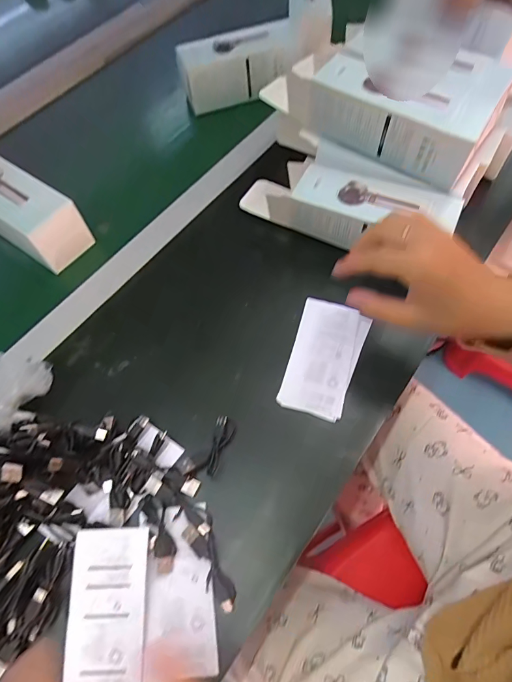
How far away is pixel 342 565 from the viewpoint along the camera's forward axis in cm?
58.9

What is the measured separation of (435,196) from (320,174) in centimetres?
11.7

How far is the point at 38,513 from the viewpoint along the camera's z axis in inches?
12.18

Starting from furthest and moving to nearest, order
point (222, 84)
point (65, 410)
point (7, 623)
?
point (222, 84) → point (65, 410) → point (7, 623)

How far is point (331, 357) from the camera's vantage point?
388 mm

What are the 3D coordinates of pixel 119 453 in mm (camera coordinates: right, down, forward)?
(-113, 96, 331)

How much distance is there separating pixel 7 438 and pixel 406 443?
1.401 feet

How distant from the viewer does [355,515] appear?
2.253 ft

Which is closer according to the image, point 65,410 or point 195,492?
point 195,492

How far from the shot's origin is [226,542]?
0.315 m

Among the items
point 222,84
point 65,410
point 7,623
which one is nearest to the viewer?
point 7,623

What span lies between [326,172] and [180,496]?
351mm

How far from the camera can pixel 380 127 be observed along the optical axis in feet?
1.293

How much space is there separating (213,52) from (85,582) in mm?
630

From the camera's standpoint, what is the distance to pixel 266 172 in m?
0.559

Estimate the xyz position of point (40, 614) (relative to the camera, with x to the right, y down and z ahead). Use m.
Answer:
(-0.156, 0.200, 0.277)

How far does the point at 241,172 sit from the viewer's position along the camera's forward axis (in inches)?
22.17

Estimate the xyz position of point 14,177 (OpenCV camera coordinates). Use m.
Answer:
(-0.261, -0.173, 0.467)

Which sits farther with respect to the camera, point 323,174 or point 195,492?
point 323,174

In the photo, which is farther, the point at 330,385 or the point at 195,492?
the point at 330,385

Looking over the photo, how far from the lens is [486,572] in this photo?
379 millimetres

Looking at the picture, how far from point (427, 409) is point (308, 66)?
1.387 ft

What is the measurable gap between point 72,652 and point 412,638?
0.309m
